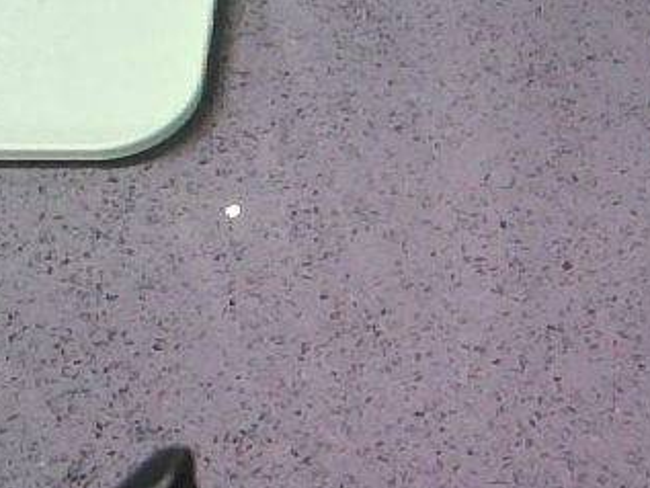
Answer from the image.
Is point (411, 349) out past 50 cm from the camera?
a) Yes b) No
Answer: b
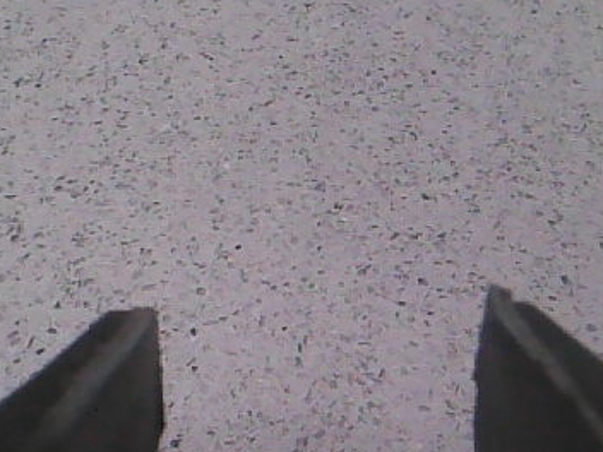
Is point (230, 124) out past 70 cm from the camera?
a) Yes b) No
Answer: b
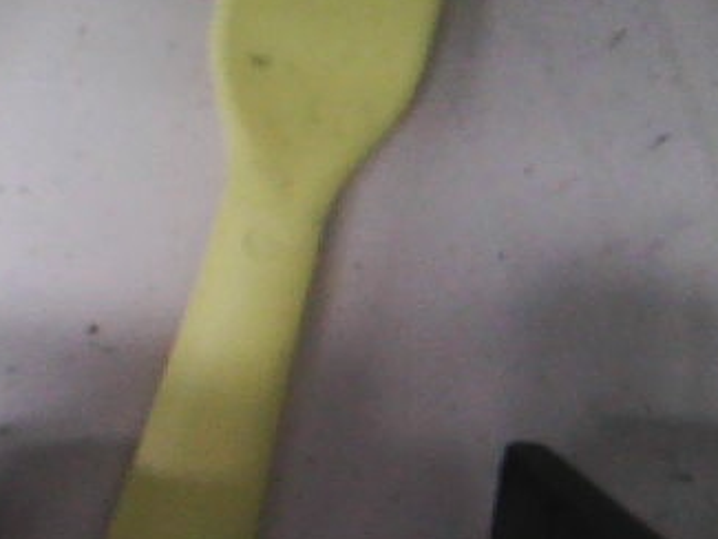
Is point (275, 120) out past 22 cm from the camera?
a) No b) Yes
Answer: a
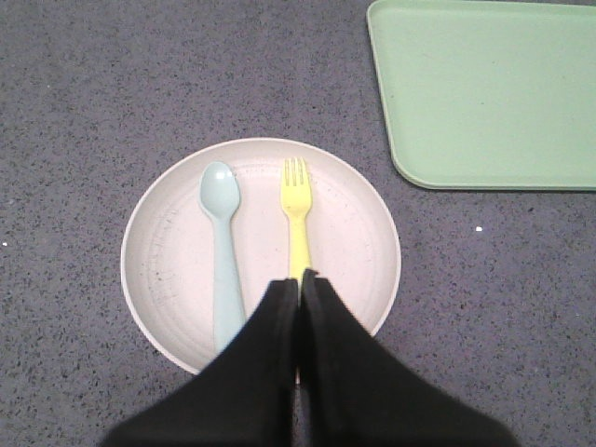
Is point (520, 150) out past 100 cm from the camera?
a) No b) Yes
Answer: a
